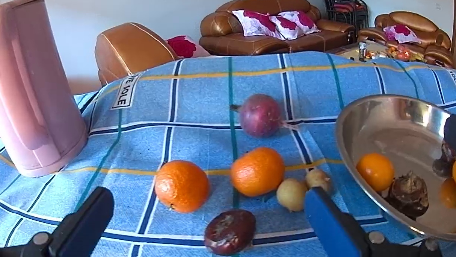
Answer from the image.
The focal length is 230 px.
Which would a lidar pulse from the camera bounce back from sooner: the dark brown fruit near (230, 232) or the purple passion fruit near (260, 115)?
The dark brown fruit.

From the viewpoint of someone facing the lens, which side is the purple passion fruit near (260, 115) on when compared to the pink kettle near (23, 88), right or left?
Left.

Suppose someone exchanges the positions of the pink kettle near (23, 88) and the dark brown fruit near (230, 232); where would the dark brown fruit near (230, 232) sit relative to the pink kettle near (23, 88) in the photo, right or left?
Left.

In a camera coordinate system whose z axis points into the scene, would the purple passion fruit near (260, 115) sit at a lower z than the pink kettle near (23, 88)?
No.

